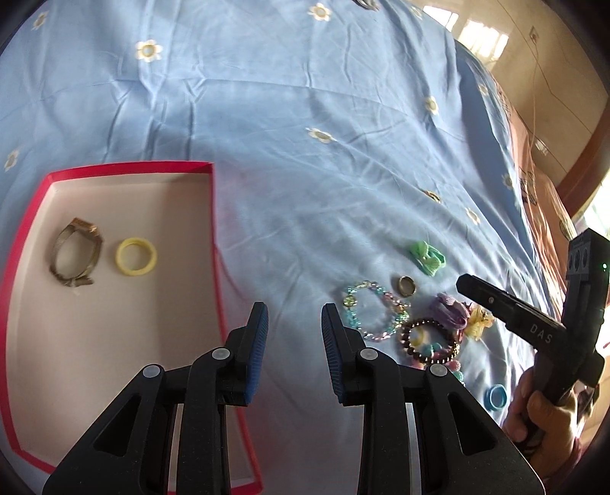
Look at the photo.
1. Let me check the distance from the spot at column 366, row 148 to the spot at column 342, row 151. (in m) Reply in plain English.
The distance is about 0.065 meters.
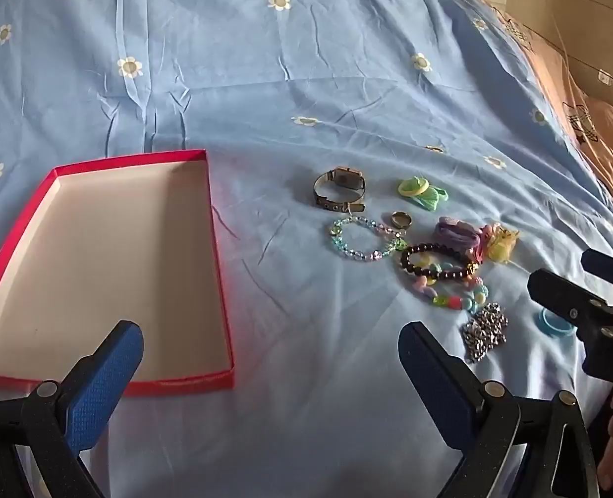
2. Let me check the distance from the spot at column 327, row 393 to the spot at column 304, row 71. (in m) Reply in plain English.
The distance is about 0.538 meters.
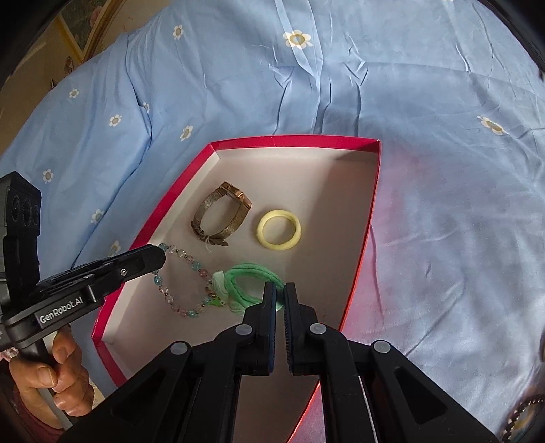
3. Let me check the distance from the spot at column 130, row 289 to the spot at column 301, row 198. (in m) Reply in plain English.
The distance is about 0.205 meters.
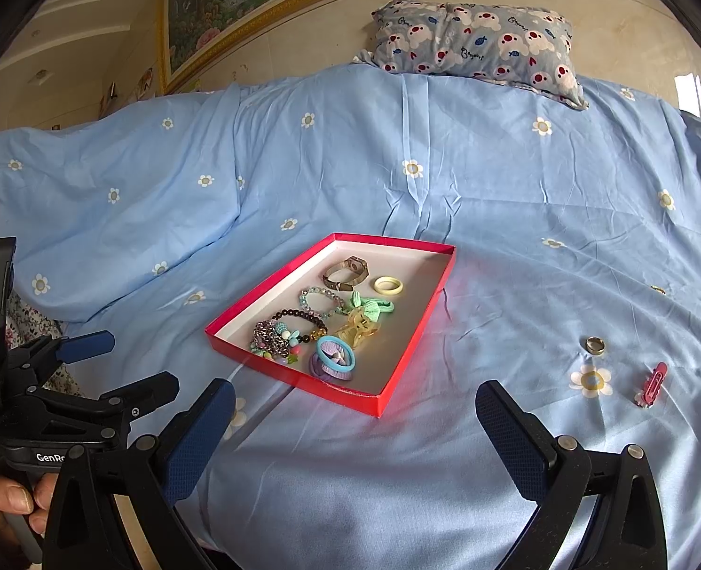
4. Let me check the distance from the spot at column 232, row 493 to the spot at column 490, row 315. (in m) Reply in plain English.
The distance is about 0.301 meters.
